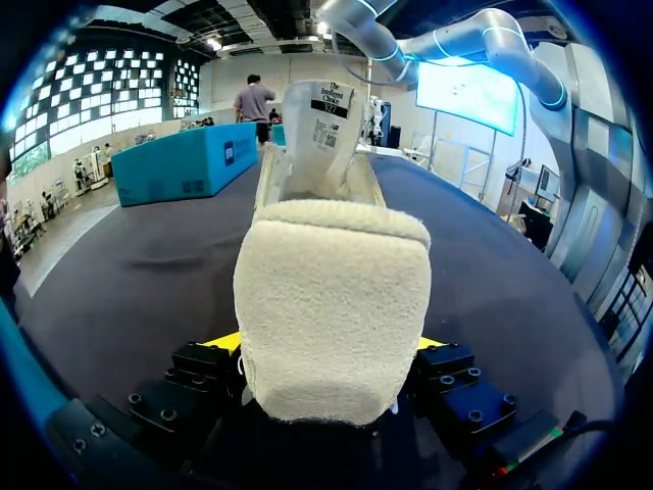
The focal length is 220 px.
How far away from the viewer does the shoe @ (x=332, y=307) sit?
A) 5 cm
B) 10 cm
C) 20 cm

A

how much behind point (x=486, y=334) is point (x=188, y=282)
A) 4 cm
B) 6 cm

A

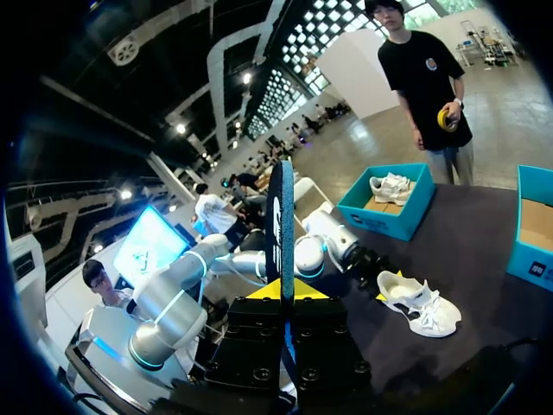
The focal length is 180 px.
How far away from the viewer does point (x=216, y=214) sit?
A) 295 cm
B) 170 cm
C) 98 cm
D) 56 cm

A

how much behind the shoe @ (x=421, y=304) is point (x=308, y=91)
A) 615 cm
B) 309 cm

A

